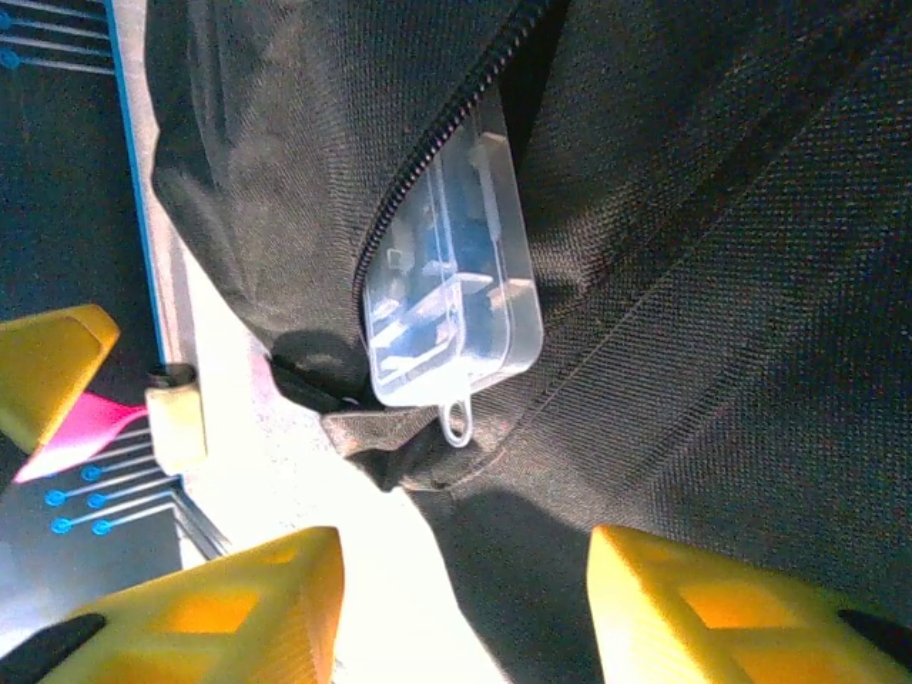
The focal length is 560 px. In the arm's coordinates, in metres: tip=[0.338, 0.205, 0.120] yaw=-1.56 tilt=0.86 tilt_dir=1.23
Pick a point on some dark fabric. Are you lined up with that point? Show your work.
Dark fabric: pixel (764, 455)
Spot straight below the gripper: (644, 463)
Error right in the picture: about 0.026 m
Error up in the picture: about 0.010 m
Picture right, in the arm's axes = (cos(yaw), sin(yaw)) = (cos(-1.56), sin(-1.56)) = (0.011, -1.000)
Picture up, in the arm's axes = (-sin(yaw), cos(yaw)) = (1.000, 0.011)
Move = error right * picture right + error up * picture up = 0.026 * (0.011, -1.000) + 0.010 * (1.000, 0.011) = (0.010, -0.026) m
Target = tip + move = (0.338, 0.205) + (0.010, -0.026) = (0.348, 0.179) m
Length of the move = sqrt(0.010^2 + (-0.026)^2) = 0.028 m
Lined up (within 0.02 m)? 0.028 >= 0.02, so no
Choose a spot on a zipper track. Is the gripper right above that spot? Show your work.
Zipper track: pixel (489, 67)
Spot straight below the gripper: (644, 463)
Error right in the picture: about -0.009 m
Error up in the picture: about 0.081 m
Picture right, in the arm's axes = (cos(yaw), sin(yaw)) = (cos(-1.56), sin(-1.56)) = (0.011, -1.000)
Picture up, in the arm's axes = (-sin(yaw), cos(yaw)) = (1.000, 0.011)
Move = error right * picture right + error up * picture up = -0.009 * (0.011, -1.000) + 0.081 * (1.000, 0.011) = (0.081, 0.010) m
Target = tip + move = (0.338, 0.205) + (0.081, 0.010) = (0.419, 0.215) m
Length of the move = sqrt(0.081^2 + 0.010^2) = 0.082 m
Lined up (within 0.02 m)? 0.082 >= 0.02, so no
